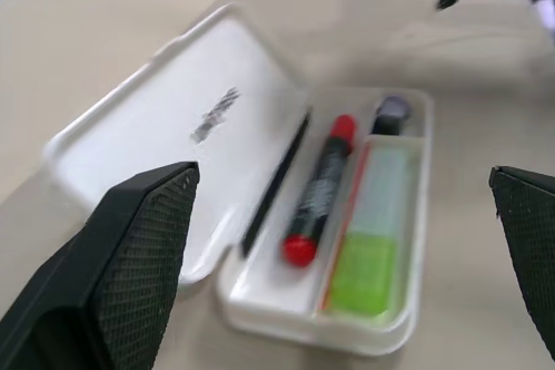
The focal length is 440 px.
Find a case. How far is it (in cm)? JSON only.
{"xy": [219, 99], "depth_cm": 25.4}
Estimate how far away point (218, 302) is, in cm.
20.4
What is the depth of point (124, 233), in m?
0.066
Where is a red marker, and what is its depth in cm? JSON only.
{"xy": [300, 244], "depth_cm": 21.8}
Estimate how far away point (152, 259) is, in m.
0.074
